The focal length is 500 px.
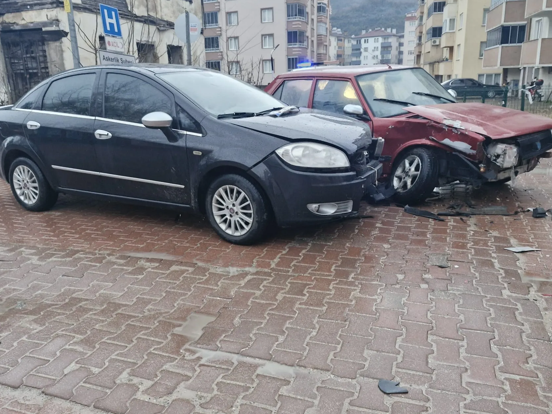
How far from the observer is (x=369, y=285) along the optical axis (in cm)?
409

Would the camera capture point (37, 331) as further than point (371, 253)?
No

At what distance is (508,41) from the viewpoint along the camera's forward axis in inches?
1436

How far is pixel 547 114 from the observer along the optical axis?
589 inches

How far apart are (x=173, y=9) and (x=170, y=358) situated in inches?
832

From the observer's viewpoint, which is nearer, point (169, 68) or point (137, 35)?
point (169, 68)

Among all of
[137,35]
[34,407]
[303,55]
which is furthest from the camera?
[303,55]

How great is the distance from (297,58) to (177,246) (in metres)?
59.2

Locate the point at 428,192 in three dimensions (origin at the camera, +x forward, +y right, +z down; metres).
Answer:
(6.08, 1.85, -0.18)

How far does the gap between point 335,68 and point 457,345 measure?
5032 mm

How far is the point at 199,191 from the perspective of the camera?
16.8 feet

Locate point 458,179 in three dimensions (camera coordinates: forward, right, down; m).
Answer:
(5.94, 2.16, -0.33)

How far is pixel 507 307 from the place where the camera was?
145 inches

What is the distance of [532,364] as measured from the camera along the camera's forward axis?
302 cm

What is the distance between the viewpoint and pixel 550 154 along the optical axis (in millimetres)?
6278

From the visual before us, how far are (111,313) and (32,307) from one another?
70 cm

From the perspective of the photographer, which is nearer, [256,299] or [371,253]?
[256,299]

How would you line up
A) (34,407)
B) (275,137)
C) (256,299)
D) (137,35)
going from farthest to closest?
(137,35), (275,137), (256,299), (34,407)

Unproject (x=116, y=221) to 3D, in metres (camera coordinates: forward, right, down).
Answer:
(6.05, -1.96, 0.18)

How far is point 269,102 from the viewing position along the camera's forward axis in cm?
585

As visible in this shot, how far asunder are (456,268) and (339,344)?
5.45ft

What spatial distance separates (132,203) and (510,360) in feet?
13.5

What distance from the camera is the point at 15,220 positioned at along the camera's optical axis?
20.7 feet
